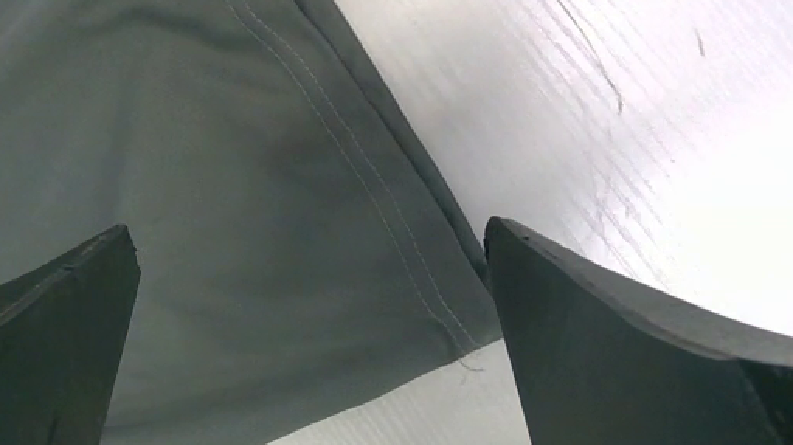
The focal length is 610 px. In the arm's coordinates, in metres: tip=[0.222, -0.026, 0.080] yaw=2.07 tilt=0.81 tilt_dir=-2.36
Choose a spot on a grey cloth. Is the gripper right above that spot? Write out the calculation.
Grey cloth: pixel (83, 37)
Where the gripper would land: (371, 187)
Offset right in the image ≈ -0.122 m
Offset up in the image ≈ 0.058 m
Image right, in the arm's axes = (cos(yaw), sin(yaw)) = (cos(2.07), sin(2.07)) = (-0.479, 0.878)
Image up, in the arm's axes = (-sin(yaw), cos(yaw)) = (-0.878, -0.479)
Move = offset right × image right + offset up × image up = -0.122 × (-0.479, 0.878) + 0.058 × (-0.878, -0.479) = (0.008, -0.135) m
New position = tip + move = (0.222, -0.026) + (0.008, -0.135) = (0.230, -0.161) m
Length of the move = √(0.008² + (-0.135)²) = 0.135 m
Lined up (within 0.02 m)? 0.135 ≥ 0.02, so no
